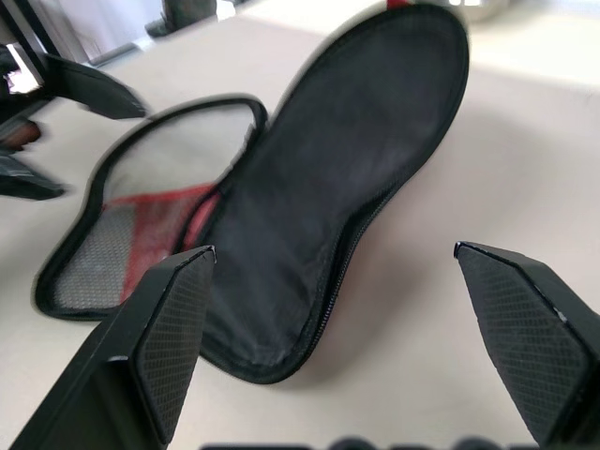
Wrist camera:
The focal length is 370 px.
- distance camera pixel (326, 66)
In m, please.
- 0.283 metres
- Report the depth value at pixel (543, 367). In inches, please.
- 2.7 inches
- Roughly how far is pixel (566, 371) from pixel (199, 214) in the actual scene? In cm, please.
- 24.2 centimetres
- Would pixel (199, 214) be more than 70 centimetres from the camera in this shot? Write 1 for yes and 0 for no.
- 0
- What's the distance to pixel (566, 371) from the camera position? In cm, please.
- 6.2 centimetres
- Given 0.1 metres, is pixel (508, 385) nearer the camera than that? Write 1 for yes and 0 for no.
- 1
